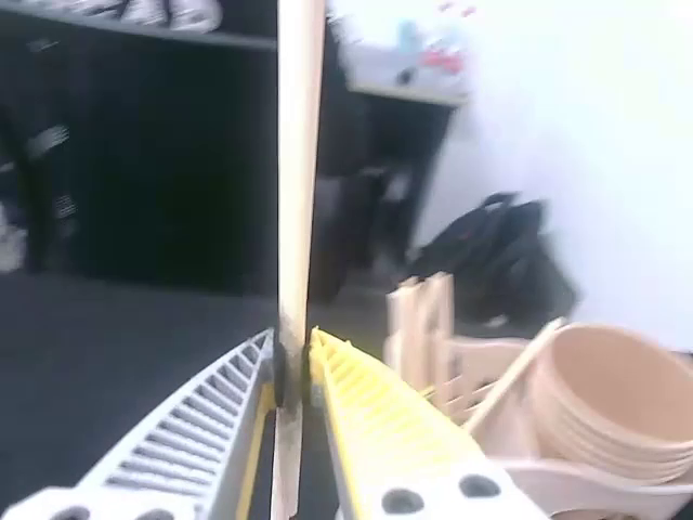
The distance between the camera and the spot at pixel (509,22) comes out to one hundred thirty-one centimetres.
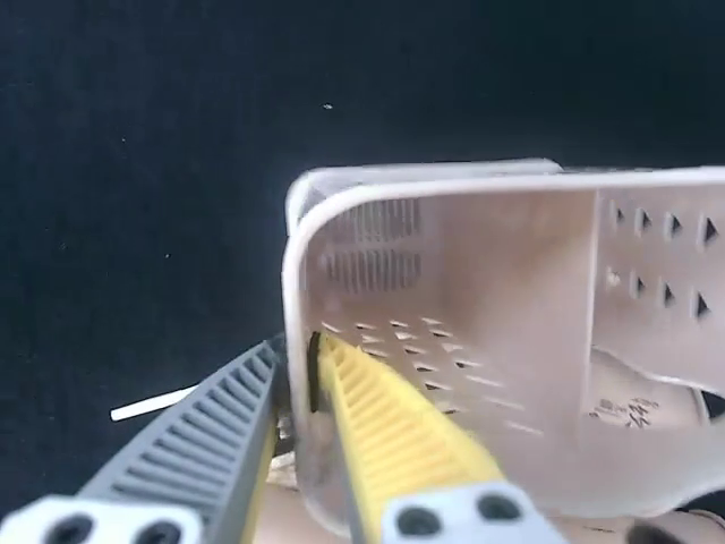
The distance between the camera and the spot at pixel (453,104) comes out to twenty-six centimetres.
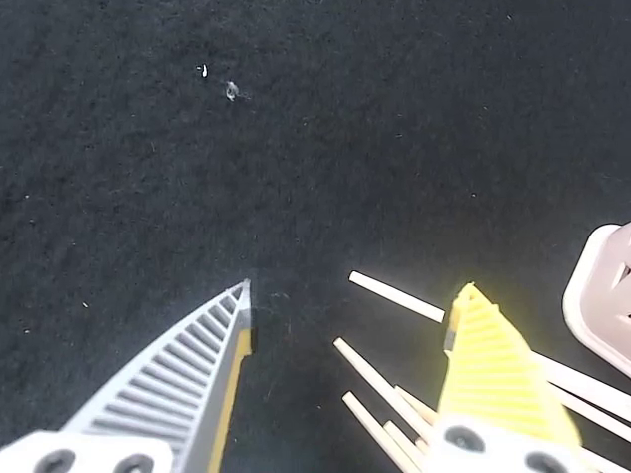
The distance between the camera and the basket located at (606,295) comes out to twenty-one centimetres.
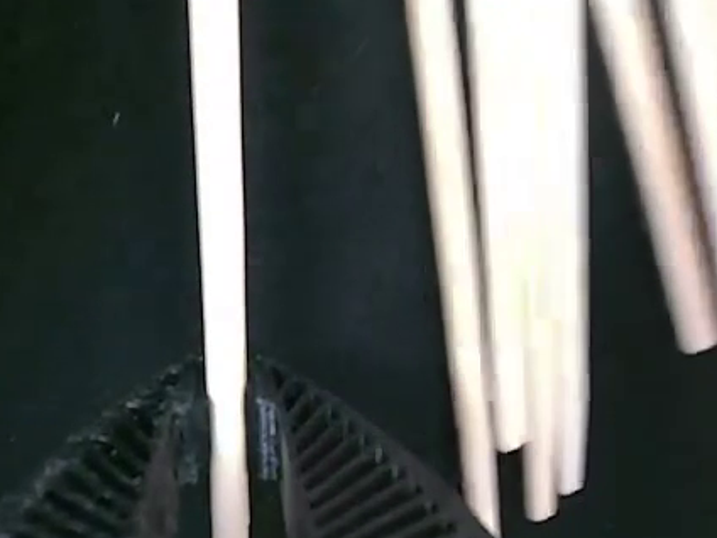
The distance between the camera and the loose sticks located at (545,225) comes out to fifteen centimetres.
